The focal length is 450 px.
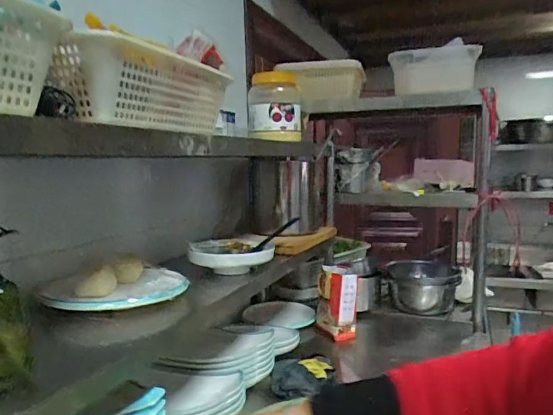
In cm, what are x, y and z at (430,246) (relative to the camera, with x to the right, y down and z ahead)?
(90.5, 23.0, 264.4)

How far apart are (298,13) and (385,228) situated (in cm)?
123.9

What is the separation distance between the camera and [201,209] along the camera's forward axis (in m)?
1.37

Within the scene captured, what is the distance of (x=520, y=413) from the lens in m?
0.32

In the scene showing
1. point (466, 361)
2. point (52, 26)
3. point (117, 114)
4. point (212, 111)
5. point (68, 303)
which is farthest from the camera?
point (212, 111)

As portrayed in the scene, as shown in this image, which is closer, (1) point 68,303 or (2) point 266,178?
(1) point 68,303

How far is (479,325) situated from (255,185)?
0.84m

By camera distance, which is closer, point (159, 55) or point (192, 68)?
point (159, 55)

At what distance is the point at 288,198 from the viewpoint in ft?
4.74

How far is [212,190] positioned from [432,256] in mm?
1729

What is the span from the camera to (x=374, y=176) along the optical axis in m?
1.59

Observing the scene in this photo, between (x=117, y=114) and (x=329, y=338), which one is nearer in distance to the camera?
(x=117, y=114)

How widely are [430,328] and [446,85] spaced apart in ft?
2.61

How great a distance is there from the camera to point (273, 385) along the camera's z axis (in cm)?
110.2

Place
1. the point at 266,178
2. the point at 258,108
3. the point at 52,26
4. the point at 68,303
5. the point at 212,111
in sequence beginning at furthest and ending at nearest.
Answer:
the point at 266,178
the point at 258,108
the point at 212,111
the point at 68,303
the point at 52,26

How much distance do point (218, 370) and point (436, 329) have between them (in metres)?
0.75

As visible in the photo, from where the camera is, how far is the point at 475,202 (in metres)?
1.41

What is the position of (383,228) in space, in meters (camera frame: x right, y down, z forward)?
(0.609, 0.117, 2.553)

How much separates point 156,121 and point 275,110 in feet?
1.71

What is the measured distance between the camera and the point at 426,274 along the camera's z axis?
1.65m

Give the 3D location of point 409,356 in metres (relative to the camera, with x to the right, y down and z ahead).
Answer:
(0.390, 0.439, 1.324)

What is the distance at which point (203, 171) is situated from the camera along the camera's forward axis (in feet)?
4.21

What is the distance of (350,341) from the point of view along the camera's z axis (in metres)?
1.37
